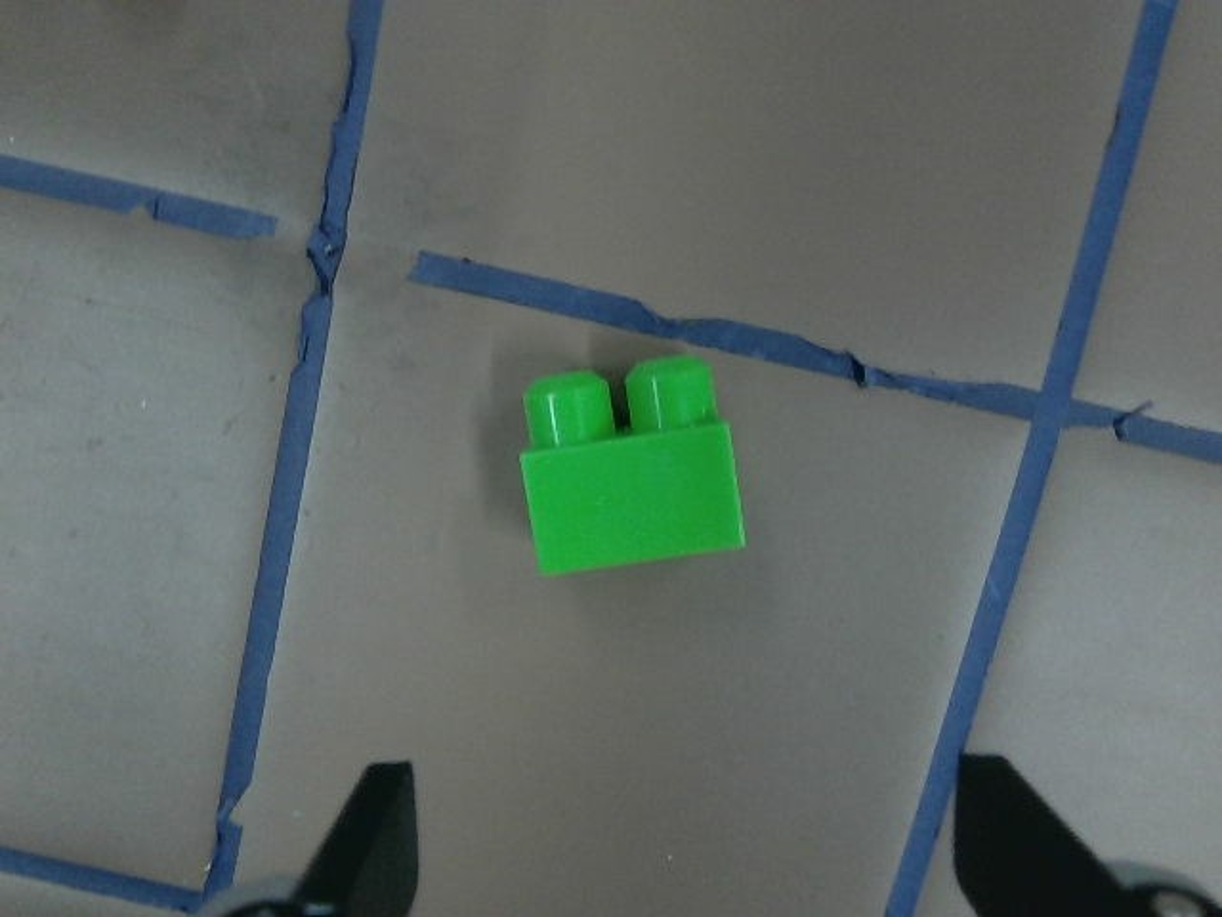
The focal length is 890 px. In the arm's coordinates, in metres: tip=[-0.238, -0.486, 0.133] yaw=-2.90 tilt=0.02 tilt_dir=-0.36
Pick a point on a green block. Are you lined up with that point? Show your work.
Green block: at (646, 491)
Going straight down, the gripper lands at: (659, 588)
Offset right in the picture ≈ -0.004 m
Offset up in the picture ≈ 0.038 m
Picture right, in the arm's axes = (cos(yaw), sin(yaw)) = (cos(-2.90), sin(-2.90)) = (-0.971, -0.239)
Picture up, in the arm's axes = (-sin(yaw), cos(yaw)) = (0.239, -0.971)
Move = offset right × picture right + offset up × picture up = -0.004 × (-0.971, -0.239) + 0.038 × (0.239, -0.971) = (0.013, -0.036) m
Goal = tip + move = (-0.238, -0.486) + (0.013, -0.036) = (-0.225, -0.522) m
Distance to move = √(0.013² + (-0.036)²) = 0.038 m
Lined up (within 0.02 m)? 0.038 ≥ 0.02, so no
